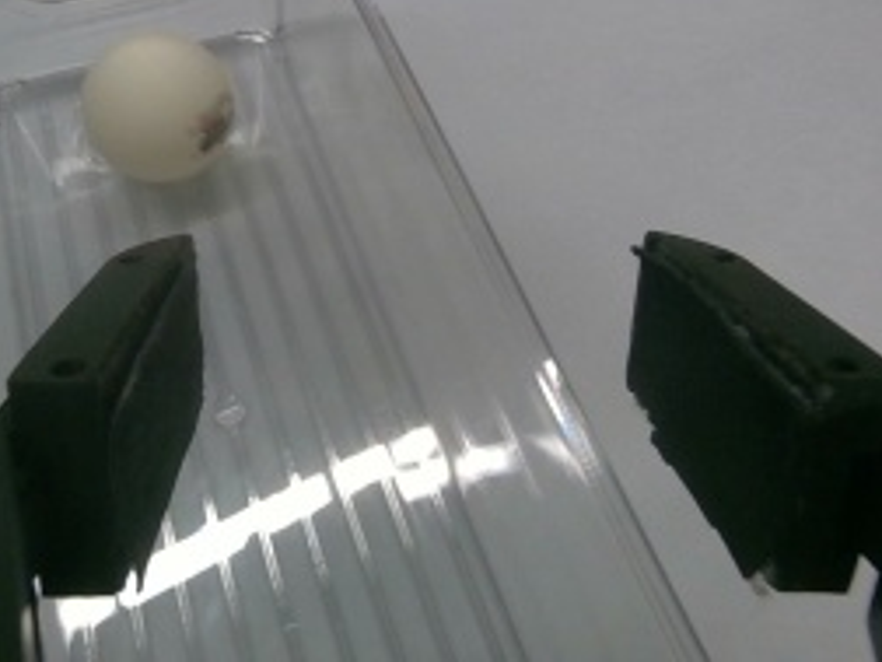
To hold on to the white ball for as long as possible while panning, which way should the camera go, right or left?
left
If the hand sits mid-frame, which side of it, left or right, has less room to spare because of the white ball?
left
